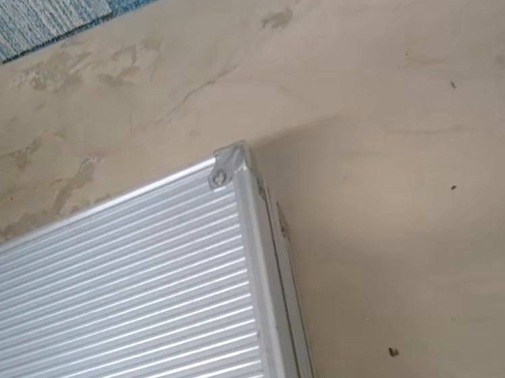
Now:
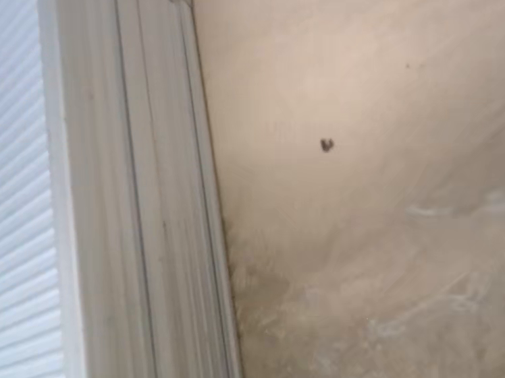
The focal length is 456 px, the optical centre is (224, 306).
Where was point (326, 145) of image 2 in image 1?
[393, 352]
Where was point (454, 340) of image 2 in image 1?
out of view
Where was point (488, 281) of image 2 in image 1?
out of view
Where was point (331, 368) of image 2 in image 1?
out of view
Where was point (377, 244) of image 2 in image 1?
out of view
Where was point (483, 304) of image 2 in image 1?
out of view
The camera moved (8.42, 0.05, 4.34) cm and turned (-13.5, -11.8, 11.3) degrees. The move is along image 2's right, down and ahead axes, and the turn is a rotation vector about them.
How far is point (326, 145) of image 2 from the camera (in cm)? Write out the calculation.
Same point in image 1: (393, 352)
Lens distortion: small, but non-square pixels can throw off triangulation
Depth ≈ 14.3 cm
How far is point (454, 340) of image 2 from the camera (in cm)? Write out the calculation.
Same point in image 1: out of view, so can't triangulate
Depth ≈ 11.9 cm
